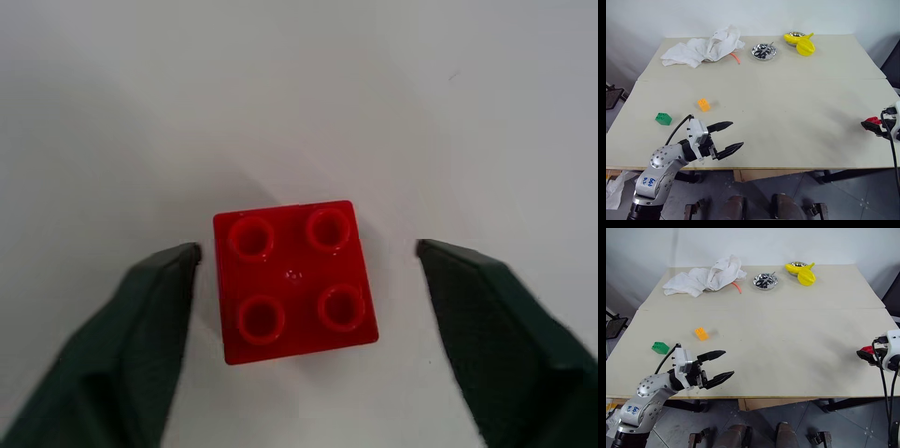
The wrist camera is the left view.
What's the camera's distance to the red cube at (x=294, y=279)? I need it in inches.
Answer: around 3.4 inches
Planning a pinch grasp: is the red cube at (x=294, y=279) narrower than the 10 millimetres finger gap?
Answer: no
